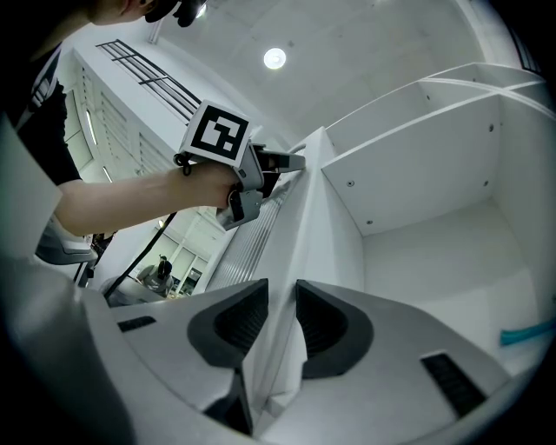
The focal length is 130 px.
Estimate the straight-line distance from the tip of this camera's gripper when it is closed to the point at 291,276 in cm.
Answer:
2.3

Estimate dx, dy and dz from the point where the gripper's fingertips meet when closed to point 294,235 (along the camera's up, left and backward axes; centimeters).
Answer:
(3.4, -2.4, -3.5)

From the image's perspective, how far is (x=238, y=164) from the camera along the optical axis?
0.14 m

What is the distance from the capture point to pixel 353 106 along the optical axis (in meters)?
2.89

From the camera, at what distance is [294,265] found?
4.88 inches

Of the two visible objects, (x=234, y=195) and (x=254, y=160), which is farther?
(x=234, y=195)

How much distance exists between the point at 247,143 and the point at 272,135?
4237 mm

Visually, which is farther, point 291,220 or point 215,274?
point 215,274

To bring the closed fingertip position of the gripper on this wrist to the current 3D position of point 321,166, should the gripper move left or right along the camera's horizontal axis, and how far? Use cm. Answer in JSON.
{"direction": "right", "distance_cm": 9.0}

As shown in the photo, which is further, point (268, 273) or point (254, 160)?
point (254, 160)

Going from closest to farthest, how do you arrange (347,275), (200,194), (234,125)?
(234,125), (200,194), (347,275)

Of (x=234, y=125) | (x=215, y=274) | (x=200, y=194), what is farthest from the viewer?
(x=215, y=274)

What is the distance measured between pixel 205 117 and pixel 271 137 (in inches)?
166.72

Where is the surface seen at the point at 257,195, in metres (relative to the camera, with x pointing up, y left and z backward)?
(0.035, 0.034, -0.203)

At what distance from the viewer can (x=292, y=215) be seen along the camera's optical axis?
166mm

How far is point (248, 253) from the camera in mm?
203

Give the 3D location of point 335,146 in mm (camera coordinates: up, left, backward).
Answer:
(274, -216, -442)

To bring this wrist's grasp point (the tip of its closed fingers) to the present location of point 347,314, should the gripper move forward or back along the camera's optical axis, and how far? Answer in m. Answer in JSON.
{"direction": "back", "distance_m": 0.053}

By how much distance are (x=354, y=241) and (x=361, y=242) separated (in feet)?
0.30

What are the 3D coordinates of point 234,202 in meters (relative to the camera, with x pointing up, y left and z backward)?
(0.024, 0.066, -0.189)

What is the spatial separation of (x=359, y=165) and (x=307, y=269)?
0.20 m

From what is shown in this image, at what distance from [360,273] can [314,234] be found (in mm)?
192

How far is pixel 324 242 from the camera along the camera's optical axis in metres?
0.16

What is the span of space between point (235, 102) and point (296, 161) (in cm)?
448.5

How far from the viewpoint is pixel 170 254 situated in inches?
155.59

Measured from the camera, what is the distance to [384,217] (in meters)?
0.26

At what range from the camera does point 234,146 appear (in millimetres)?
138
